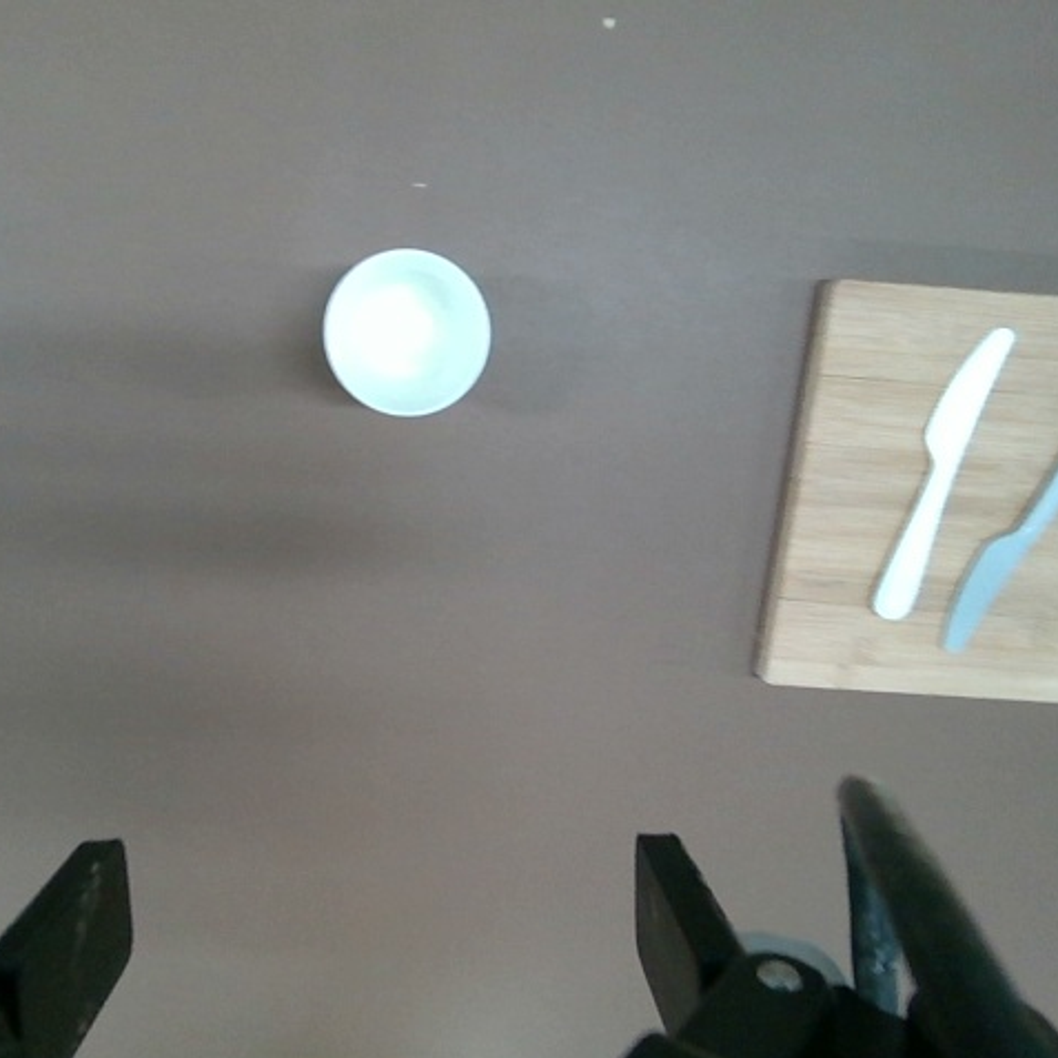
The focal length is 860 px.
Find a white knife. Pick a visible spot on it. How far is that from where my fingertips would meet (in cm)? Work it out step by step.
Where the fingertips would meet: pixel (381, 848), depth ≈ 16.4 cm
White knife: pixel (957, 411), depth ≈ 48.0 cm
Ahead = object depth − fingertip depth = 48.0 − 16.4 = 31.6 cm
Right of the fingertips ≈ 30.3 cm
Down from the fingertips ≈ -13.0 cm
Distance = √(ahead² + right² + down²) = √(31.6² + 30.3² + (-13.0)²) = 45.7 cm
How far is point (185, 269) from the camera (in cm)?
46.9
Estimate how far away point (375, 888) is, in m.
0.56
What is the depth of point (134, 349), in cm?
47.8
